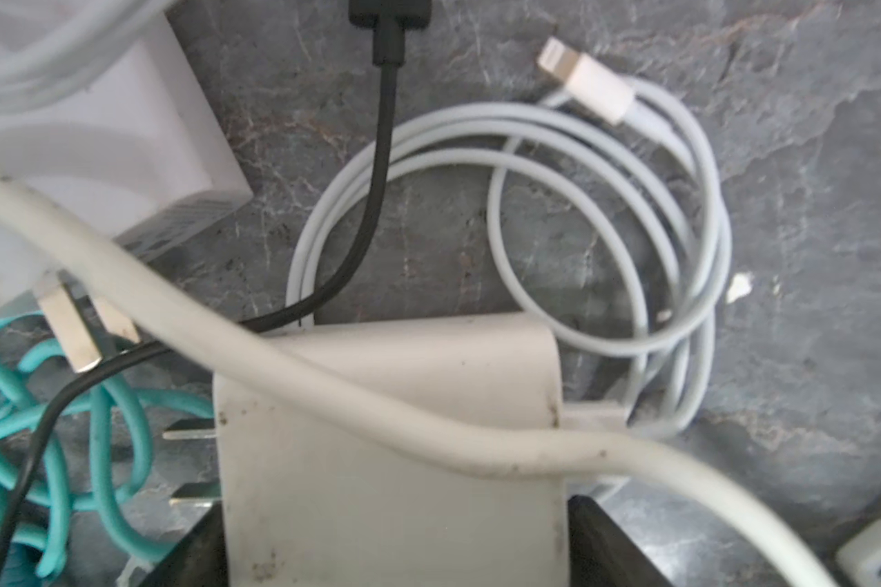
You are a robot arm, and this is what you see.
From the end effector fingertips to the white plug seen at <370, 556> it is 0.023 metres.
